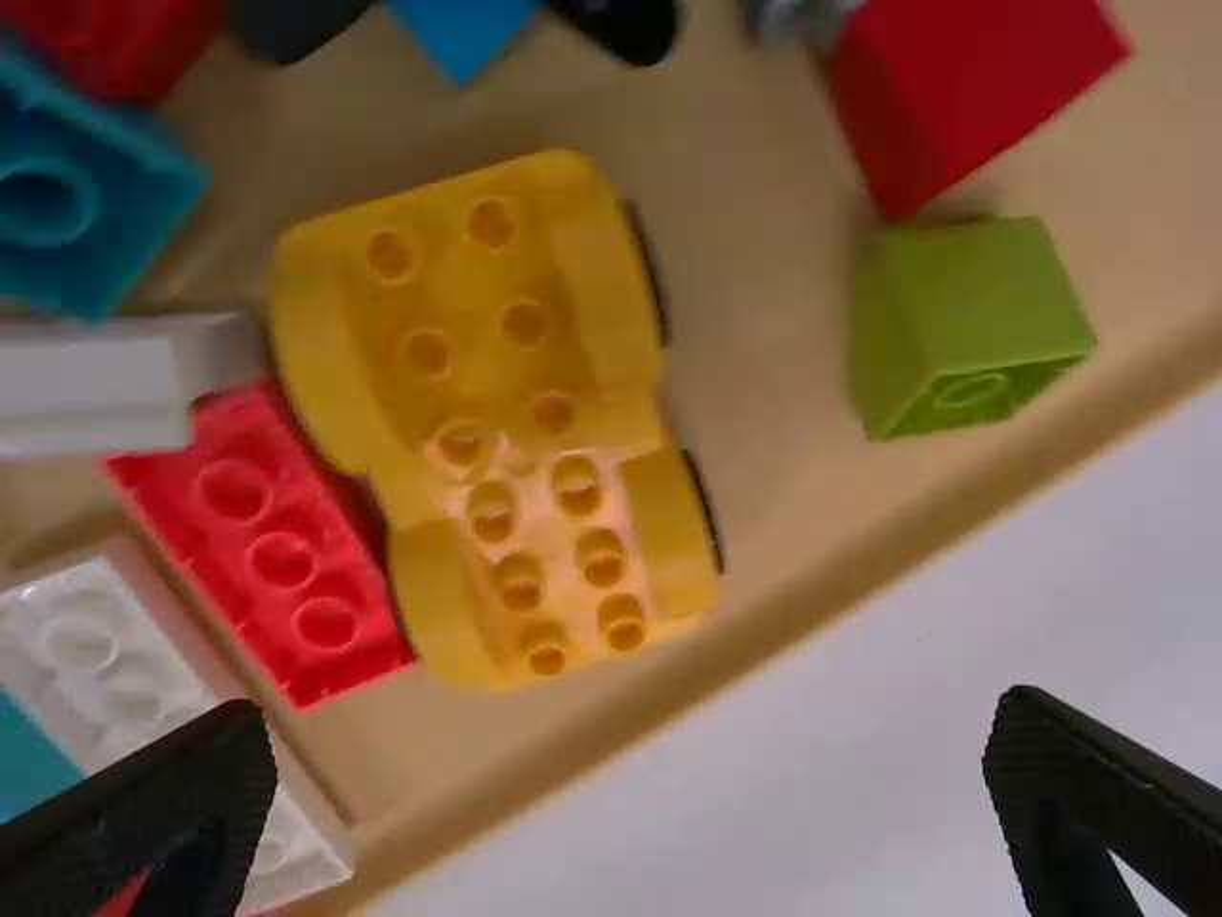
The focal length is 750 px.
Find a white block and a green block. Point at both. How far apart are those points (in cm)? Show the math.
White block: pixel (144, 669), depth ≈ 14.5 cm
Green block: pixel (965, 325), depth ≈ 13.2 cm
Gap in the image plane ≈ 16.8 cm
Depth gap = 14.5 - 13.2 = 1.3 cm
Total distance = √(gap in the image plane² + depth gap²) = √(16.8² + 1.3²) = 16.9 cm
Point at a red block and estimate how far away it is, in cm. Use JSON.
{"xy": [955, 86], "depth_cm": 11.4}
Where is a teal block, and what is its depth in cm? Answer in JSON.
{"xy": [86, 191], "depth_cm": 10.6}
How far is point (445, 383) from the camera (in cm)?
12.2
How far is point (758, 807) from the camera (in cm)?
20.8
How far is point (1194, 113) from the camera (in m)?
0.144
